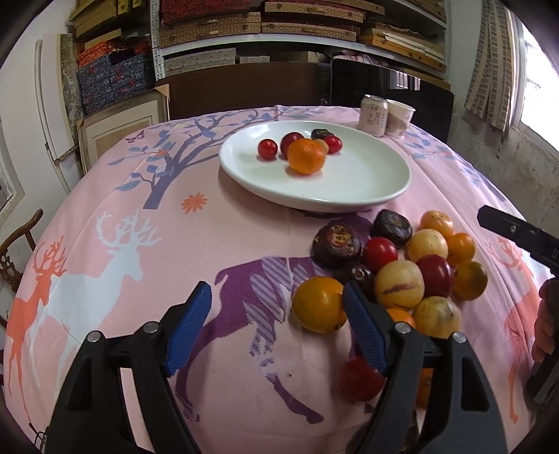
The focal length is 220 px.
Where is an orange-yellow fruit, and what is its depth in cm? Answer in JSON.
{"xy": [305, 155], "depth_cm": 23.7}
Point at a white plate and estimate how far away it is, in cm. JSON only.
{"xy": [367, 174], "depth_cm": 27.2}
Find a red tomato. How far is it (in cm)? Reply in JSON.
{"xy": [360, 383], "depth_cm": 8.8}
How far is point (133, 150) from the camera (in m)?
0.37
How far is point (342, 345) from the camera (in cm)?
12.6
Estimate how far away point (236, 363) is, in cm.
11.8
